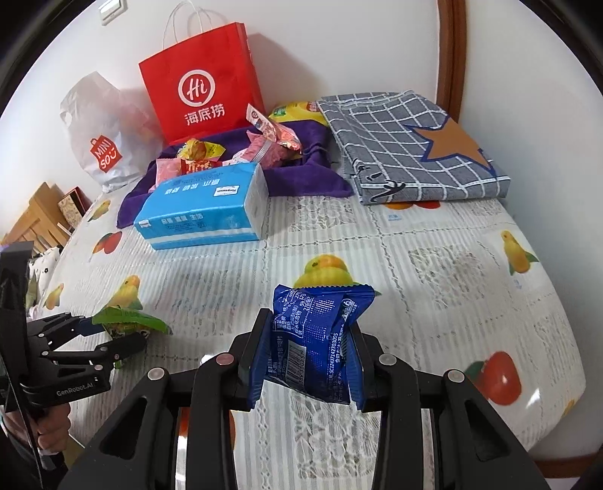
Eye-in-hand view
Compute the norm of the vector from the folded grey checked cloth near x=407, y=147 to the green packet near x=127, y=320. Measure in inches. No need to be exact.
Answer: approx. 17in
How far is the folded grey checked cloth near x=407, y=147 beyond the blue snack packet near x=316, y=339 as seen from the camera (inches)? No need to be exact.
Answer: approx. 9in
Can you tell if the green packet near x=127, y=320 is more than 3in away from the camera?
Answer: yes
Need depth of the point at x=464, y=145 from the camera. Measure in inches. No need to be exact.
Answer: approx. 11in
